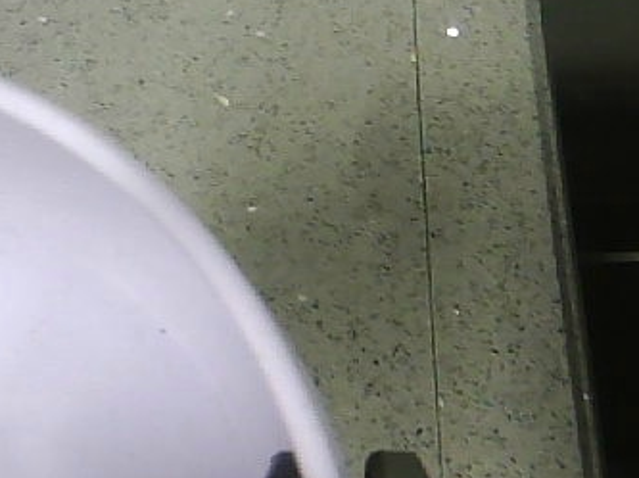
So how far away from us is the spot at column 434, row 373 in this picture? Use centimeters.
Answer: 37.8 centimeters
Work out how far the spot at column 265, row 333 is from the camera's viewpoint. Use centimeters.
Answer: 10.2 centimeters
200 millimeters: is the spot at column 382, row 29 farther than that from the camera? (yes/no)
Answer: yes
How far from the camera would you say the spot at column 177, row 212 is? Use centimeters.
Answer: 10.9 centimeters
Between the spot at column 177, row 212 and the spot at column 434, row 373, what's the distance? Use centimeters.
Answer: 28.2 centimeters
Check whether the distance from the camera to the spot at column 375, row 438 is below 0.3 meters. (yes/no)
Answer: no
